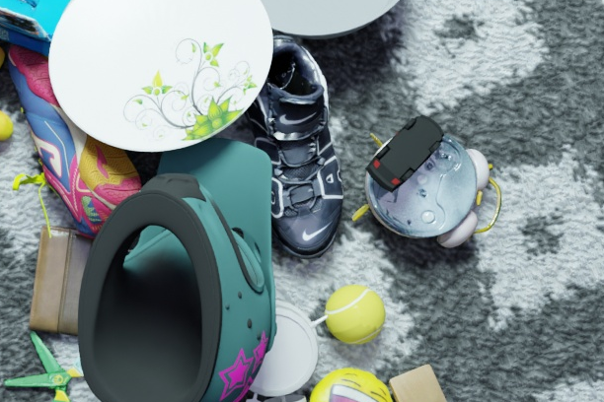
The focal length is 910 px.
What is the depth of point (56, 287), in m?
0.991
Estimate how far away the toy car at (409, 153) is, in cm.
94.8
